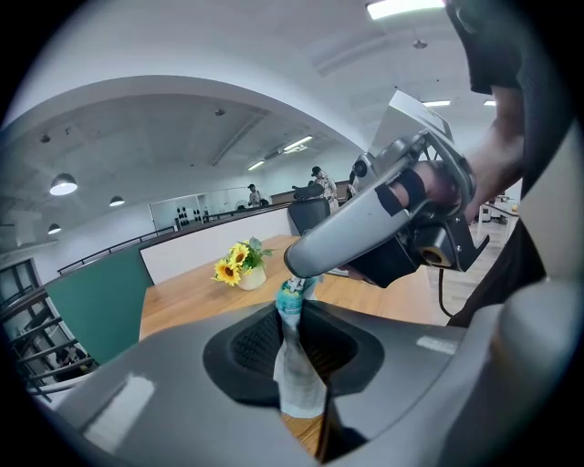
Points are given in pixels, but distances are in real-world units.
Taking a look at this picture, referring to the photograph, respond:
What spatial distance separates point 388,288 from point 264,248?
0.71 meters

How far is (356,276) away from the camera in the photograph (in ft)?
0.39

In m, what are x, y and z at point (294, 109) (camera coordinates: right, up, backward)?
(0.027, 1.679, -1.510)

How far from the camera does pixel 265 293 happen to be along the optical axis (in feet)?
1.46

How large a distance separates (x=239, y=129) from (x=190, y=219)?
3959mm

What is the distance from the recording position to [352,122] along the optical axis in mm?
3005

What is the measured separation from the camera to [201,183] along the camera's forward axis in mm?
4737

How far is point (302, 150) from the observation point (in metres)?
4.89

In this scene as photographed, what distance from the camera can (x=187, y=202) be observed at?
15.619 ft

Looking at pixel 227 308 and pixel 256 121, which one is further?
pixel 256 121

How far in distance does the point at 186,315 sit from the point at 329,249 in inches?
21.05

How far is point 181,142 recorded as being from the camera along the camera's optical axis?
9.396 feet

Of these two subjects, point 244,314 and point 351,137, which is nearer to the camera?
point 244,314

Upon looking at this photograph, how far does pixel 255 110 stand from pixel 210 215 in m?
4.21

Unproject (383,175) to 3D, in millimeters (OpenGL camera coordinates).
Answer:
(56, 35, -71)

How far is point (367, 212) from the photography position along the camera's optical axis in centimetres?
7.0

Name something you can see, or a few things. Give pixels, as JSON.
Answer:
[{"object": "pouch", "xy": [297, 378]}]

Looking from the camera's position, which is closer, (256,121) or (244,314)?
(244,314)
